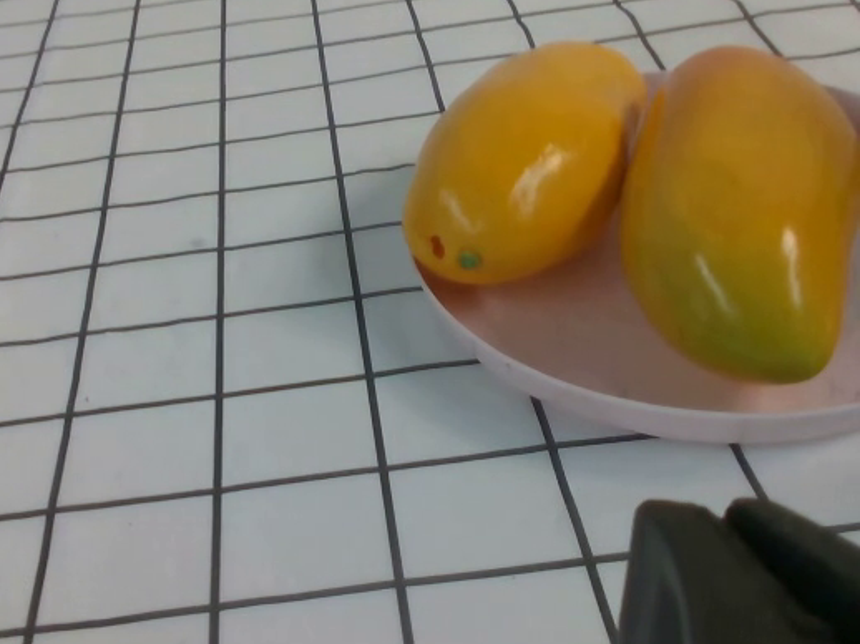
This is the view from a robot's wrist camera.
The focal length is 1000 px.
Estimate the real-world distance between the fruit seen at column 518, row 176 and the pink plate seen at column 563, row 334. Give it in cm.
Answer: I'd say 5.3 cm.
How wide does the fruit seen at column 518, row 176 measure? Give it in cm.
Answer: 6.2 cm or so.
Depth estimate for the pink plate seen at column 563, row 334, please. Give it in cm.
Answer: The camera is 31.7 cm from the pink plate seen at column 563, row 334.
